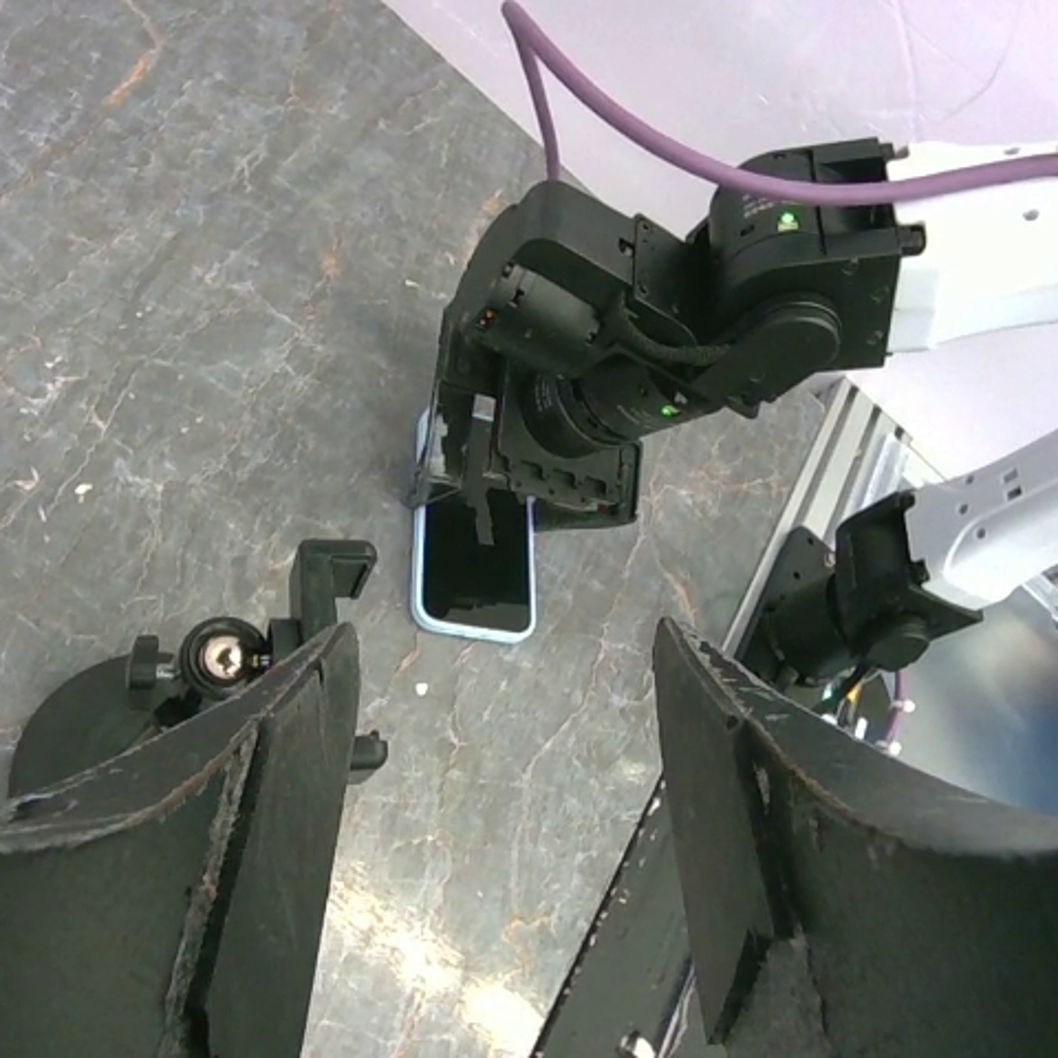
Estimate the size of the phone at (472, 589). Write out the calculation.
Physical span ≈ 7.7 cm
Edges: (472, 510), (472, 638)
Apparent span = 638 - 510 = 128 px
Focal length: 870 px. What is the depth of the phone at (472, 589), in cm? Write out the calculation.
Depth = focal length × physical span / apparent span = 870 × 7.7 / 128 = 52.3 cm
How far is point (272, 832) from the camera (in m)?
0.095
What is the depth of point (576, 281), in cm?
33.3
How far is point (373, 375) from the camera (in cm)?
55.1
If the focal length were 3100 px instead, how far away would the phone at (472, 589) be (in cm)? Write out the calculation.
Depth = focal length × physical span / apparent span = 3100 × 7.7 / 128 = 186.5 cm
